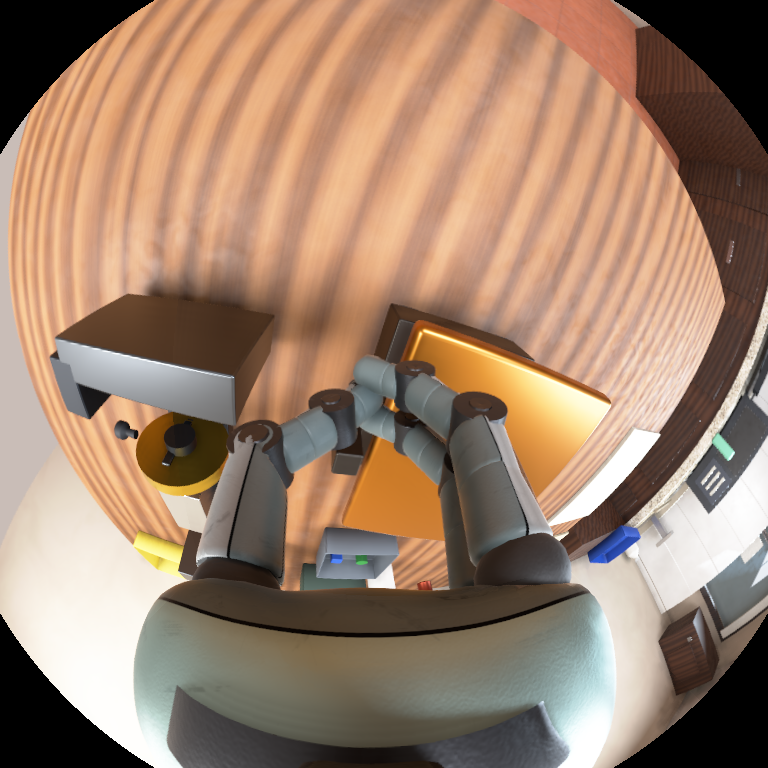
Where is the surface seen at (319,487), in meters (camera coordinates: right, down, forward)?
(-0.103, 0.166, 0.401)

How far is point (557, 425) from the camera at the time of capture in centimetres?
17.6

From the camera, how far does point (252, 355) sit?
6.81 inches

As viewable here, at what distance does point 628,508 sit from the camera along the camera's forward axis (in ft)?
3.46

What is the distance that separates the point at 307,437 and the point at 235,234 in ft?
0.73

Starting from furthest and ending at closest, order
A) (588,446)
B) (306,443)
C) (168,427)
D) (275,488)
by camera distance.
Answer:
(588,446)
(168,427)
(306,443)
(275,488)

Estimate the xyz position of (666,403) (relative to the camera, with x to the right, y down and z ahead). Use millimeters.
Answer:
(831, 57, 478)

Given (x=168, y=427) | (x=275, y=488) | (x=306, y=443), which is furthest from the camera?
(x=168, y=427)

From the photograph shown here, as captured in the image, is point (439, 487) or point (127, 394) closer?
point (439, 487)

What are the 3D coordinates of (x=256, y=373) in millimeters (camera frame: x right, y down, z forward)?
(-101, -8, 198)

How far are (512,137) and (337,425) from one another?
0.31 m

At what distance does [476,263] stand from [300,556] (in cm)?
70.8

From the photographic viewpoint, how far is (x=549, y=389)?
160mm

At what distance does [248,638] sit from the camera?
2.0cm

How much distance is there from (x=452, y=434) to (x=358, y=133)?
0.25 m

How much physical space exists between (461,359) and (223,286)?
230 millimetres

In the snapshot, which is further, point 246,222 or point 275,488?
point 246,222

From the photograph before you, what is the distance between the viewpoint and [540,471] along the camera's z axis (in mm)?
202

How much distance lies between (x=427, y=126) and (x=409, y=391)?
248 mm

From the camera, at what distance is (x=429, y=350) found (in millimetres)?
151

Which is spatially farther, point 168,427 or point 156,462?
point 168,427

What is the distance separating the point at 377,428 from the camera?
0.12 meters

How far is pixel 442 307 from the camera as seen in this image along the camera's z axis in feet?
0.88
